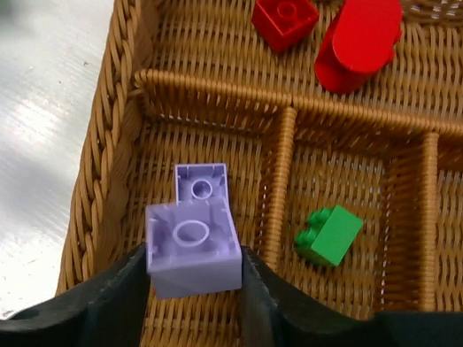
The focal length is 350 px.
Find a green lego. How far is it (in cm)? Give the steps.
Location: (328, 234)
Edges: (311, 261), (344, 208)
Size in pixels = sqrt((344 - 311)**2 + (261 - 208)**2) = 62 px
Actual size ~ 3.8 cm
Distance from the camera = focal length * actual size / size in pixels = 350 * 3.8 / 62 = 21.5 cm
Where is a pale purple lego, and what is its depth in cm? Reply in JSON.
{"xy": [192, 243], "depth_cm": 13.4}
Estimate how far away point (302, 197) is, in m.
0.24
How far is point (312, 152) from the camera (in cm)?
24.3
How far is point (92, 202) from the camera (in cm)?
18.0
